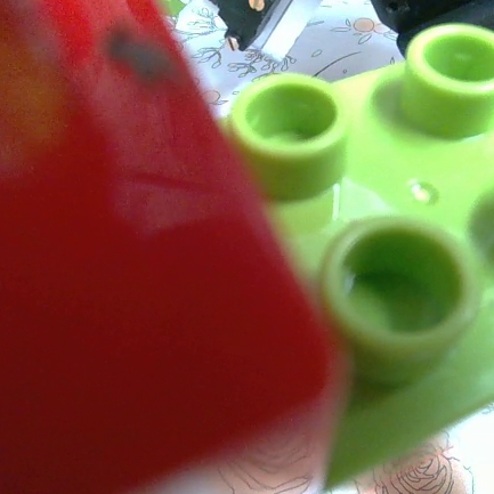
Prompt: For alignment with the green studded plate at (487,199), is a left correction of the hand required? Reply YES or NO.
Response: NO.

